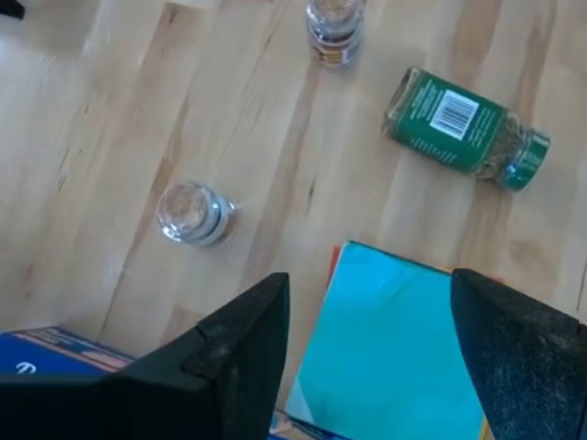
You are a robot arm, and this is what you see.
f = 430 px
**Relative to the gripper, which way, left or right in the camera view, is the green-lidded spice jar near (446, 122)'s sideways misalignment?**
Right

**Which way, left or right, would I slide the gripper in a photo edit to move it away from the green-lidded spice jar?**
Left

